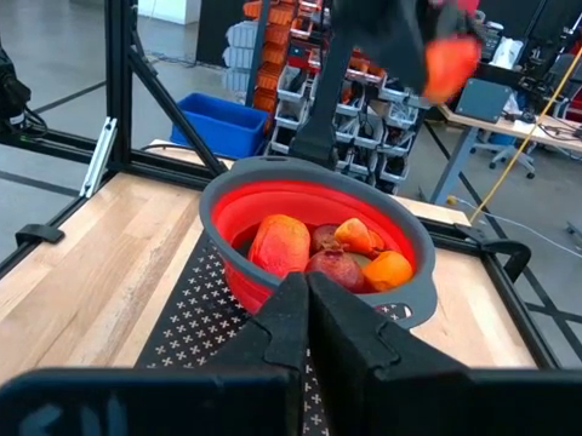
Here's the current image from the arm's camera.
Prompt: farther from camera: the point at column 438, row 277 or the point at column 496, row 337?
(A) the point at column 438, row 277
(B) the point at column 496, row 337
Response: A

Prompt: the point at column 523, row 183 vs the point at column 380, row 377, which is further away
(A) the point at column 380, row 377
(B) the point at column 523, row 183
Response: B

Prompt: Depth difference? the point at column 485, row 236 vs. the point at column 192, row 322.
(A) 102.1 cm
(B) 431.2 cm
(C) 49.7 cm
(D) 209.8 cm
Response: C

Prompt: Roughly how far is the point at column 438, row 277 from the point at column 523, row 183 in the actual scene?
(A) 1088.9 cm
(B) 379.4 cm
(C) 223.9 cm
(D) 642.7 cm
Response: B

Prompt: Judging from the image, how far is the point at column 192, row 322 from the point at column 380, row 377?
(A) 16.3 cm
(B) 28.0 cm
Response: B

Prompt: Quick one: depth of the point at column 9, row 124?
(A) 136.9 cm
(B) 475.0 cm
(C) 255.0 cm
(D) 73.5 cm
Response: D

